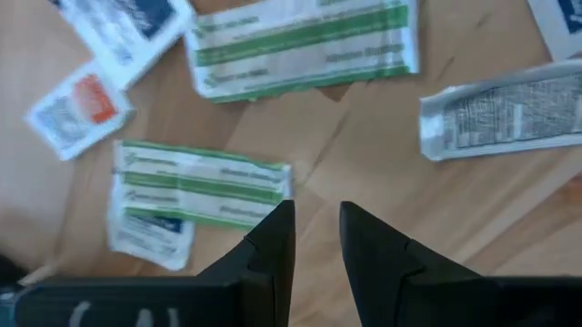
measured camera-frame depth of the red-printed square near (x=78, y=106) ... 146 millimeters
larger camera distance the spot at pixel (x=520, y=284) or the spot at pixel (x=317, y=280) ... the spot at pixel (x=317, y=280)
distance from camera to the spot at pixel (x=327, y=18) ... 107 millimeters
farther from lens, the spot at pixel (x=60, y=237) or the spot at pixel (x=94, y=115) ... the spot at pixel (x=60, y=237)
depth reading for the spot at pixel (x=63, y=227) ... 184 millimeters
